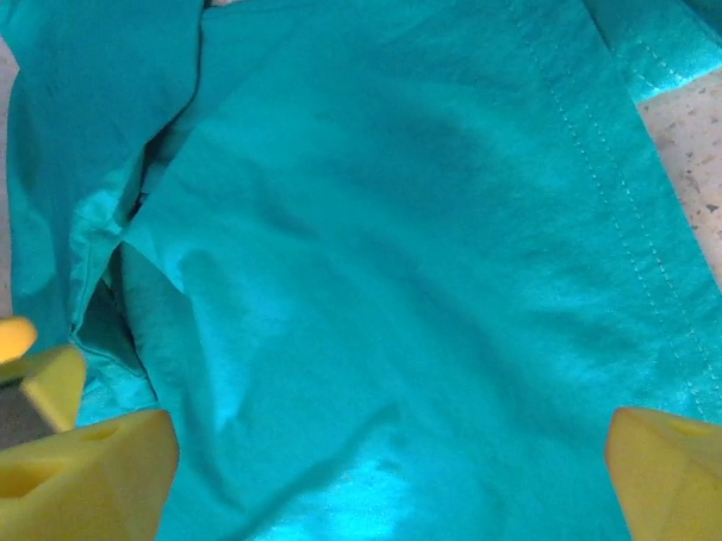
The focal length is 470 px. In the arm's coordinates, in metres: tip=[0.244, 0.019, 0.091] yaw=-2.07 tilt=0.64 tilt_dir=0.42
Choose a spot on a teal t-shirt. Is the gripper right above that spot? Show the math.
Teal t-shirt: at (361, 228)
Spot straight below the gripper: (506, 340)
Gap right in the picture: about -0.059 m
Gap up in the picture: about 0.039 m
Picture right, in the arm's axes = (cos(yaw), sin(yaw)) = (cos(-2.07), sin(-2.07)) = (-0.479, -0.878)
Picture up, in the arm's axes = (-sin(yaw), cos(yaw)) = (0.878, -0.479)
Move = gap right * picture right + gap up * picture up = -0.059 * (-0.479, -0.878) + 0.039 * (0.878, -0.479) = (0.063, 0.033) m
Target = tip + move = (0.244, 0.019) + (0.063, 0.033) = (0.307, 0.052) m
Distance to move = sqrt(0.063^2 + 0.033^2) = 0.071 m
Lined up (within 0.02 m)? 0.071 >= 0.02, so no
